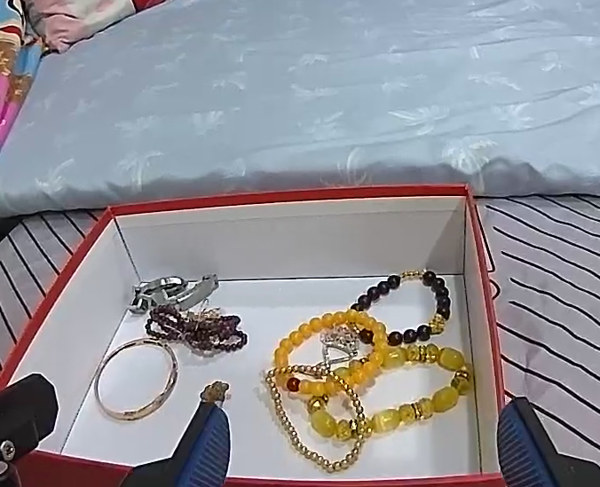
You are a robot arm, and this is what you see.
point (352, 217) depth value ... 32.5 cm
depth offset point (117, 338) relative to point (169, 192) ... -8.9 cm
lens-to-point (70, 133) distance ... 53.4 cm
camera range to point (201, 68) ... 61.9 cm
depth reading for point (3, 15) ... 73.8 cm
